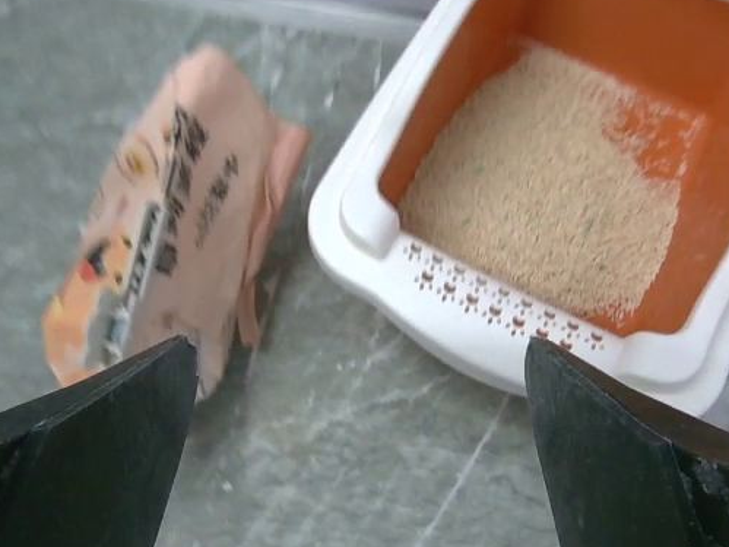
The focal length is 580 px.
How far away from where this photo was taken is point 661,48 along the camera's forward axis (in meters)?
0.52

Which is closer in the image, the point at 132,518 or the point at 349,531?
the point at 132,518

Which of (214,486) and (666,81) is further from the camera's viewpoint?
(666,81)

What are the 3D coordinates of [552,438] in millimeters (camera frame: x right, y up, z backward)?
(41, -36, -124)

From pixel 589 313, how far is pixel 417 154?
19.1 cm

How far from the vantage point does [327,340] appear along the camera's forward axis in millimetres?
468

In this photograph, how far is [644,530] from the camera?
80mm

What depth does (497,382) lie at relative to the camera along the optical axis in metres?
0.35

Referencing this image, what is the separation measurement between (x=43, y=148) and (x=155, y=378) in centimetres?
51.2

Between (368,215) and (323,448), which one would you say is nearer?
(368,215)

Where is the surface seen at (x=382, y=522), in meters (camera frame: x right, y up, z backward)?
(0.013, -0.181, -0.414)

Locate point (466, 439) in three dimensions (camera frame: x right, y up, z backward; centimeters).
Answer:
(7.8, -12.7, -43.6)

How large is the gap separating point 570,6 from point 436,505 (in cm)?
45.5

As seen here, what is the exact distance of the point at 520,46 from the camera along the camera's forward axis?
572 mm

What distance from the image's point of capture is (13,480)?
0.08m

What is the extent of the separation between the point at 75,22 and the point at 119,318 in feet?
1.43

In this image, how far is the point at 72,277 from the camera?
1.309 ft

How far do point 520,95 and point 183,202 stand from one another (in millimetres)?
344

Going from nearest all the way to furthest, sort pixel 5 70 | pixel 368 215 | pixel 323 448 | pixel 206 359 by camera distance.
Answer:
pixel 368 215
pixel 206 359
pixel 323 448
pixel 5 70

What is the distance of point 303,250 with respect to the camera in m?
0.50

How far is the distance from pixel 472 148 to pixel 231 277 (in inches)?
9.57

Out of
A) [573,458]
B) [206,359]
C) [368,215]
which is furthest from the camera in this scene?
[206,359]

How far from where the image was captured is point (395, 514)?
0.42 m
